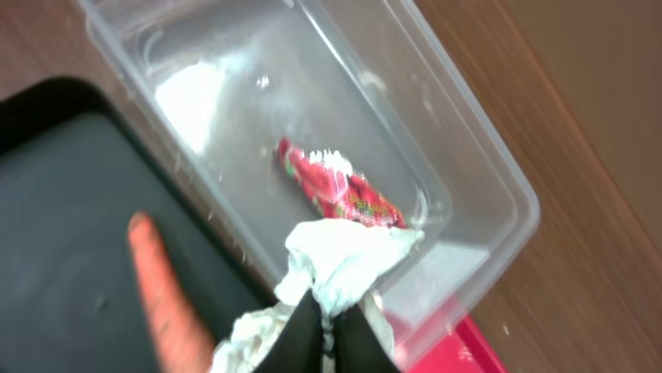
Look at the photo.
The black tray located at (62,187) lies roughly 9.7 inches from the fingertips.
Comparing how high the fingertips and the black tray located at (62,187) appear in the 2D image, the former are lower.
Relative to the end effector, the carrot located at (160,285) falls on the left.
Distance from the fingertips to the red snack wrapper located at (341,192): 7.0 inches.
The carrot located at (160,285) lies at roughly 9.6 inches from the camera.
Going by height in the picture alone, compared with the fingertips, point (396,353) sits lower.
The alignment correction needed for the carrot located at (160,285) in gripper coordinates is 4.9 inches to the left and 3.9 inches down.
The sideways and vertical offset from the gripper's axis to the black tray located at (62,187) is 7.7 inches to the left and 1.3 inches down.
